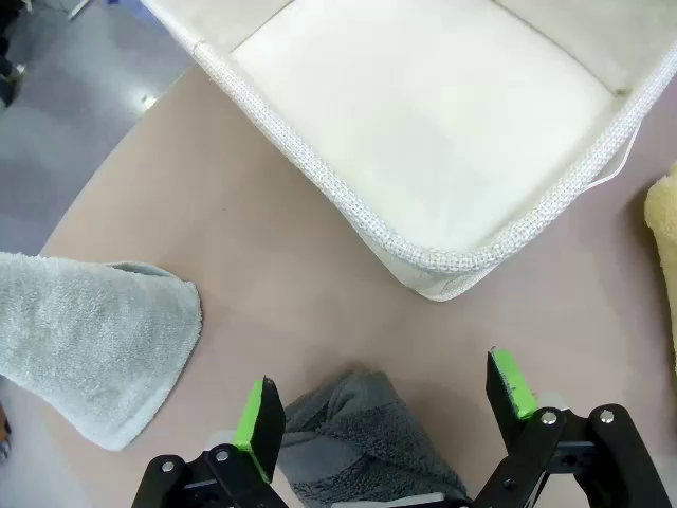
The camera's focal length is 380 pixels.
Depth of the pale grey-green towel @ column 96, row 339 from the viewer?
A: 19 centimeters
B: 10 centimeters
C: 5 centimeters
A: 19 centimeters

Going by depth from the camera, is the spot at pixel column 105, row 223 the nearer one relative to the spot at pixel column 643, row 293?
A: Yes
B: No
B: No

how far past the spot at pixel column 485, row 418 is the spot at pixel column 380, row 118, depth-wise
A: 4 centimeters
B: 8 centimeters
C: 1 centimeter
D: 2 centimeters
A: 4 centimeters

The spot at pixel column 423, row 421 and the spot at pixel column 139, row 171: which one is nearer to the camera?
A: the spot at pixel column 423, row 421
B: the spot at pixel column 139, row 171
A: the spot at pixel column 423, row 421

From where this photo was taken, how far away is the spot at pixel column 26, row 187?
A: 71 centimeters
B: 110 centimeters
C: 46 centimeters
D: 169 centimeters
D: 169 centimeters

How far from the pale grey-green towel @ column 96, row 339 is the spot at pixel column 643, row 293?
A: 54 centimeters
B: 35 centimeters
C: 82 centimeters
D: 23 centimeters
B: 35 centimeters

